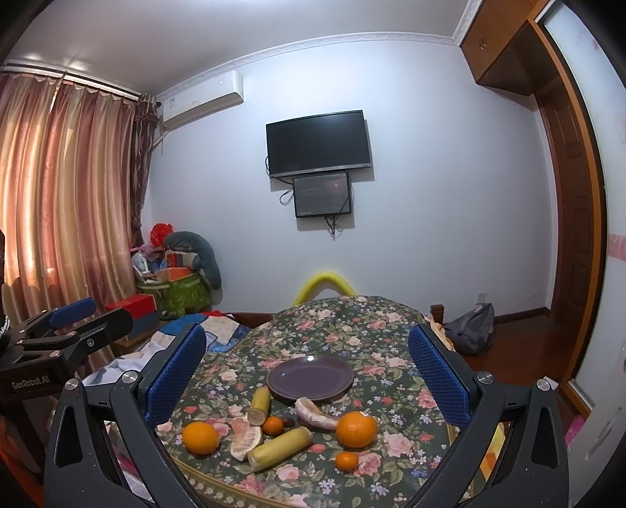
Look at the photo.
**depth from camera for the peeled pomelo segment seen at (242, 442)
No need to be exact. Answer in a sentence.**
In this image, the depth of the peeled pomelo segment seen at (242, 442) is roughly 0.30 m.

